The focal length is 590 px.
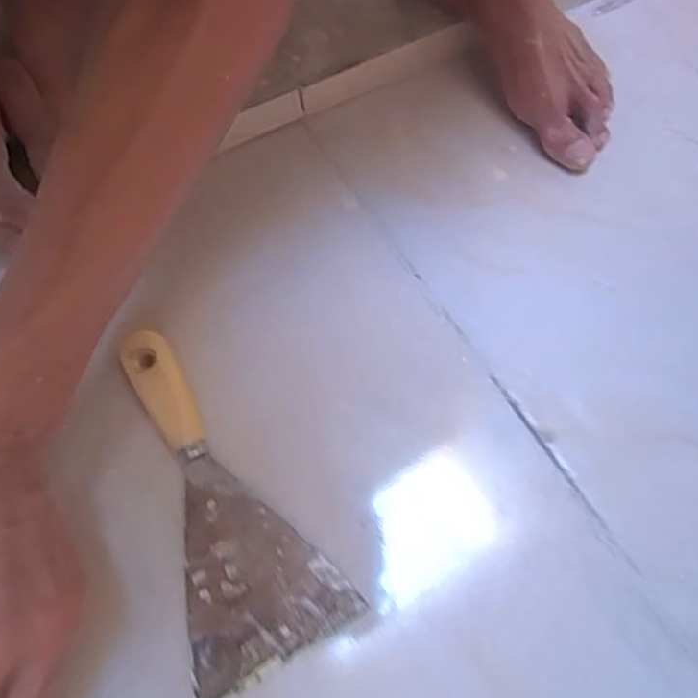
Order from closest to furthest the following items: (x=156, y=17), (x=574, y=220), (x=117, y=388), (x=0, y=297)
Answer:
(x=156, y=17), (x=0, y=297), (x=117, y=388), (x=574, y=220)

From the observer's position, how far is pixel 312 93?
1.466 feet

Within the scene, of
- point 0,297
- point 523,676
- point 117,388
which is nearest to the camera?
point 0,297

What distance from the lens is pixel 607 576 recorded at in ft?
1.106

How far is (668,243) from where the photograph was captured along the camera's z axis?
1.412 feet

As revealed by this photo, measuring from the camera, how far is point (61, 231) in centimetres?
26.7

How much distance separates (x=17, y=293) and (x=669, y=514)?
0.370m

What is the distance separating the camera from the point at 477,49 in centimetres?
44.1

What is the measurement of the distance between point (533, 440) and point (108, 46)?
1.020 feet

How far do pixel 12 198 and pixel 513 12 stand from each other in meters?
0.361

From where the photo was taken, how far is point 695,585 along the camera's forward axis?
0.333 meters

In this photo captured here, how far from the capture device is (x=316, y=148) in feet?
1.487

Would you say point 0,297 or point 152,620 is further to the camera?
point 152,620

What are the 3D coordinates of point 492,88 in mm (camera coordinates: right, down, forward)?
(116, -210, 446)

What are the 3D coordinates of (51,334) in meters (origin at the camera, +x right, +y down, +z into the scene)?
(-0.131, -0.008, 0.273)

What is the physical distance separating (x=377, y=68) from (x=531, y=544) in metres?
0.361

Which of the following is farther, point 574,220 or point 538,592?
point 574,220

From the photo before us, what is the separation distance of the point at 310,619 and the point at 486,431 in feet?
0.478

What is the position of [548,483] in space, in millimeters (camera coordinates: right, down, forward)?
(123, 80, 355)

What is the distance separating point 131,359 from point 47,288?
0.104 metres

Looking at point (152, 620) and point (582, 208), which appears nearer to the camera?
point (152, 620)

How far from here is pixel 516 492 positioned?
1.162 feet

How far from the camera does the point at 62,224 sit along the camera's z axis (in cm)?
26.7
